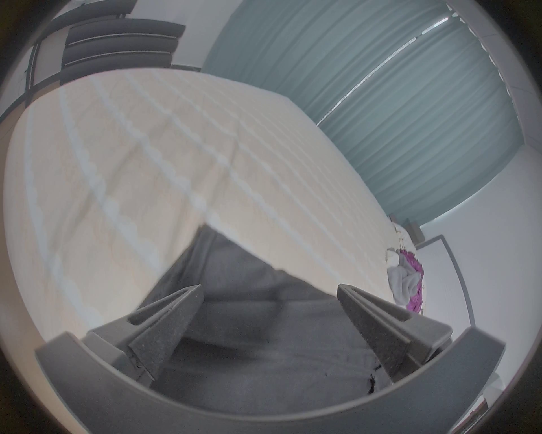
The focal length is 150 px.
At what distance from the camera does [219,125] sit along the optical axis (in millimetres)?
255

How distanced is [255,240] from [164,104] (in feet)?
0.966

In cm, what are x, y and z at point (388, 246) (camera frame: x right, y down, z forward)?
(64.1, 15.9, 65.5)

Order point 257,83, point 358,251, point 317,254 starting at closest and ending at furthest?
point 317,254 → point 358,251 → point 257,83

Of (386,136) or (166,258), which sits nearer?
(166,258)

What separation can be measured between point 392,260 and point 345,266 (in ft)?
1.424

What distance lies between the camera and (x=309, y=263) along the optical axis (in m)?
0.225

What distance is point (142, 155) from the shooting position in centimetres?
13.4

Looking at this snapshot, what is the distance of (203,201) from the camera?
0.165 m

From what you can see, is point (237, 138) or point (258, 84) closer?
point (237, 138)

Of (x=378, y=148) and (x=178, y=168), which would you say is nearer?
(x=178, y=168)

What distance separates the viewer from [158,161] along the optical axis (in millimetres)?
146

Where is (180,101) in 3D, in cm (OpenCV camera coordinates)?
(-18.3, -23.7, 22.2)

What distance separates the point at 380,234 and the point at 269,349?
0.759m

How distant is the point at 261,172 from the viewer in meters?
0.260

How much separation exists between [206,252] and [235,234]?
0.143ft

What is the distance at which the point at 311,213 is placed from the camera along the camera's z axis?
0.298 metres

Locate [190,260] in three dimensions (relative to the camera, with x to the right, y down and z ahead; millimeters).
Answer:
(-73, 40, 123)

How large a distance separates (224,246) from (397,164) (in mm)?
1761

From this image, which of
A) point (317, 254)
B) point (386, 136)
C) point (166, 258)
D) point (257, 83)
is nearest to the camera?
point (166, 258)

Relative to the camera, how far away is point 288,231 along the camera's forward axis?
0.757 ft

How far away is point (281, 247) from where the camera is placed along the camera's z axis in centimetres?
20.6

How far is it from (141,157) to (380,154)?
67.67 inches
